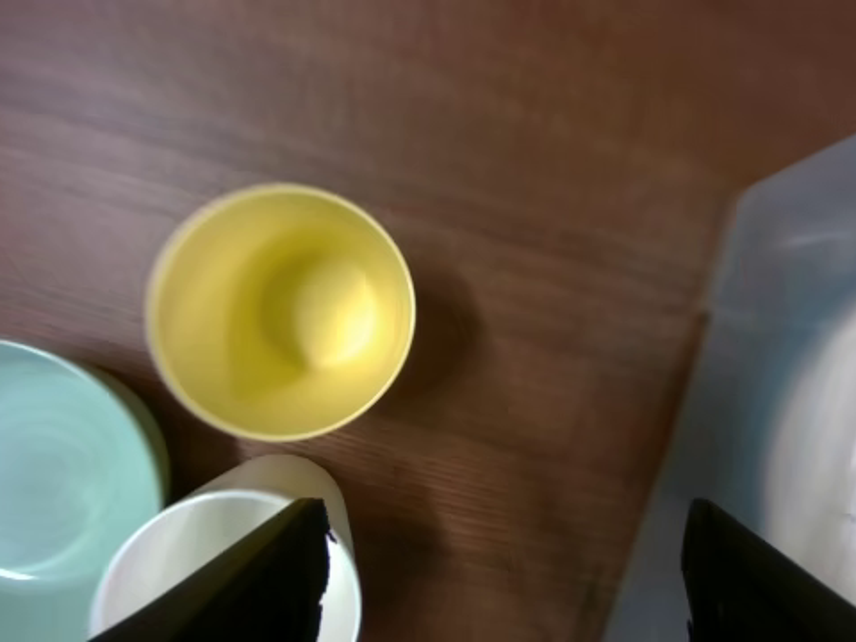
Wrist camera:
**Lateral offset, tool tip to the yellow cup near (280, 288), in meters? Count left as positive.**
0.097

**Is the light blue bowl near (50, 444) on the left or right of the gripper as seen in the photo?**
left

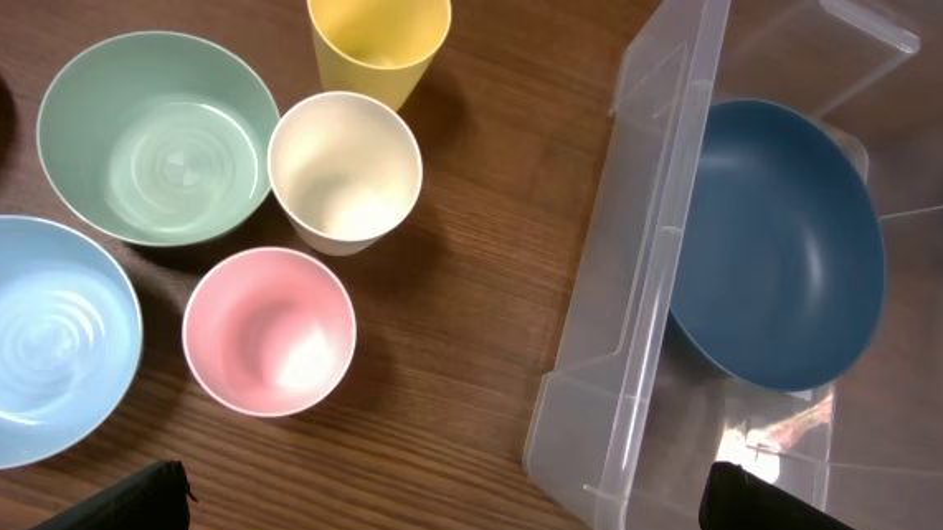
**Lateral offset, tool tip to the pink cup near (270, 319), in meters? Use signs: + is left.**
0.105

**Is the light blue bowl near (30, 321) on the left or right of the gripper as seen in the photo?**
left

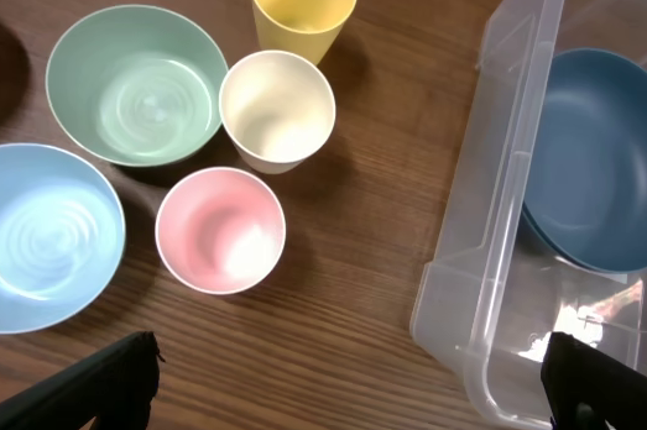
**Lateral offset, tool tip to the light blue bowl near (40, 216), in meters? Count left as positive.**
0.230

**Is the green bowl near (136, 64) on the left or right of the gripper as seen in the photo?**
left

